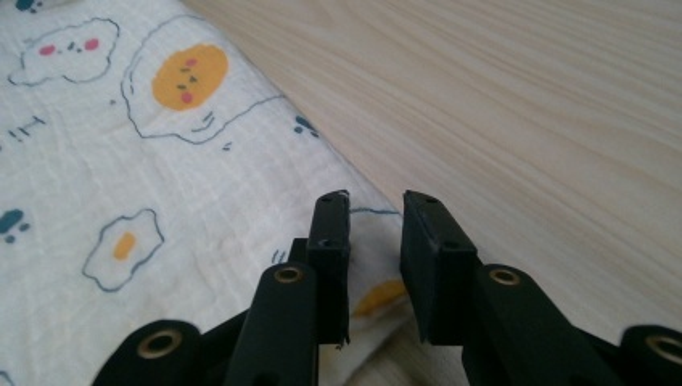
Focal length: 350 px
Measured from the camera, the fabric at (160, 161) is 131 millimetres away.
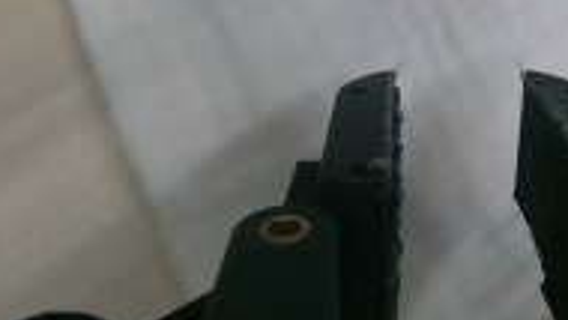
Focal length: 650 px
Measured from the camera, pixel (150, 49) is 133 millimetres away.
